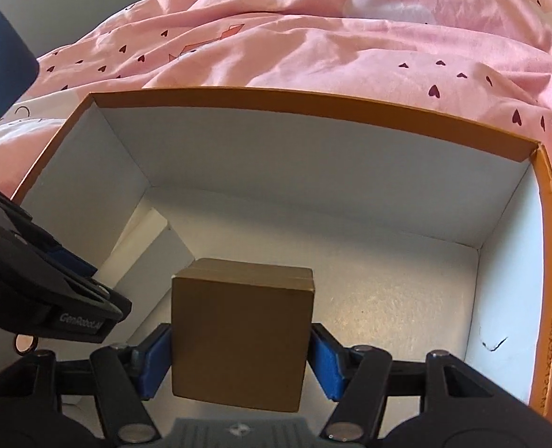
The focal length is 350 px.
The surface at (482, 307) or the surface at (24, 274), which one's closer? surface at (24, 274)
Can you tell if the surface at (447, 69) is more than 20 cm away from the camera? yes
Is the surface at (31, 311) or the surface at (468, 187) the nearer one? surface at (31, 311)
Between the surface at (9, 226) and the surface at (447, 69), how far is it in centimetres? 34.6
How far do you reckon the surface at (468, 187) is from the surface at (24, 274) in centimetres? 22.4
